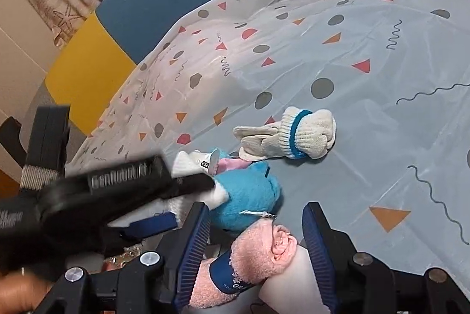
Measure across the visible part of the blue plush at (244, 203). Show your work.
Real span ~ 5.2 cm
Edge pixels: (235, 169), (251, 224)
Apparent span = sqrt((251 - 235)**2 + (224 - 169)**2) = 57 px
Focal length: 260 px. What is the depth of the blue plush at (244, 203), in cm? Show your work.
Distance = focal length * real span / apparent span = 260 * 5.2 / 57 = 23.7 cm
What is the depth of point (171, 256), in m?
0.08
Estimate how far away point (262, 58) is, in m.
0.44
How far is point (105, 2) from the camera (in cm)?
77.4
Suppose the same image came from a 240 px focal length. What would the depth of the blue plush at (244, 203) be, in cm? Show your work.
Distance = focal length * real span / apparent span = 240 * 5.2 / 57 = 21.9 cm
